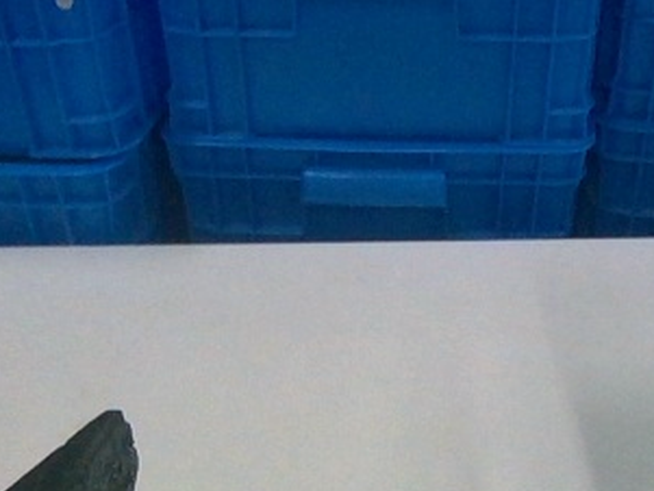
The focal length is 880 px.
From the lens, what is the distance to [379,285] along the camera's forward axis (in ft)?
1.87

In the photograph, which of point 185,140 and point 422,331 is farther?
point 185,140

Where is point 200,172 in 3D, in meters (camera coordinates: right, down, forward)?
(-0.091, -0.054, 0.661)

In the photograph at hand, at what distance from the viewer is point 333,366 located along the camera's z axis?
0.51m

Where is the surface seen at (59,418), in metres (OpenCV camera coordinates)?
(-0.140, 0.091, 0.484)

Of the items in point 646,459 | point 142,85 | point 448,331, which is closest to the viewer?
point 646,459

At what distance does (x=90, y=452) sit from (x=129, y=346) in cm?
44.8

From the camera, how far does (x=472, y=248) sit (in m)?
0.60

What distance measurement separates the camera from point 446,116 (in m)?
0.62

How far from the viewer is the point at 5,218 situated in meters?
0.64

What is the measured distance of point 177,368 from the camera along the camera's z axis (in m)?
0.51

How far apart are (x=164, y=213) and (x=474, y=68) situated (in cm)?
26.2

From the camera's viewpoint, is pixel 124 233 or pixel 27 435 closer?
pixel 27 435

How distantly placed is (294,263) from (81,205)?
15.4 cm

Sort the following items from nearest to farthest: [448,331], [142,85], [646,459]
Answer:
1. [646,459]
2. [448,331]
3. [142,85]

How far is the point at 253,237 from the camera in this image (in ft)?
2.26

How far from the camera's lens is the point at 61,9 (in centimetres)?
56.0

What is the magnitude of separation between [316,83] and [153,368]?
22.7 cm

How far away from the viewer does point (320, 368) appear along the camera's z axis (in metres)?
0.50

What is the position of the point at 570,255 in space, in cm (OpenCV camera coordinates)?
(16.6, 0.7, 58.6)

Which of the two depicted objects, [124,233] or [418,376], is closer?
[418,376]

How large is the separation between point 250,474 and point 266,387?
65mm

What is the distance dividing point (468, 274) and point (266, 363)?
15.0 centimetres
